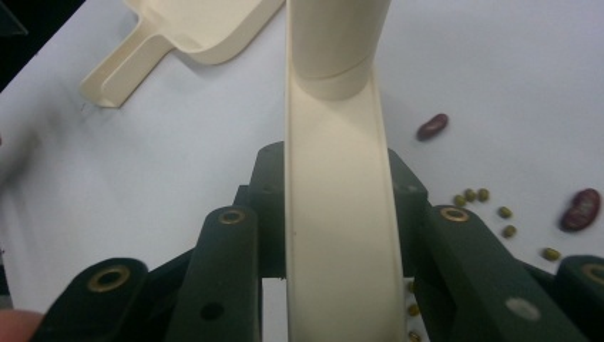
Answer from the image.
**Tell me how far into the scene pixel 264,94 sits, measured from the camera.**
20.4 centimeters

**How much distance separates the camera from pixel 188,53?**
22.2 centimeters

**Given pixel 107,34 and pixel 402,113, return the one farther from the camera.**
pixel 107,34

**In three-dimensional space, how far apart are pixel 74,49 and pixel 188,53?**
20.0 centimeters

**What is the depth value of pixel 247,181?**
18.5 centimeters

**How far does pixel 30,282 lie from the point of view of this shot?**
22.8 centimeters

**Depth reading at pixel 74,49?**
32.9 centimeters

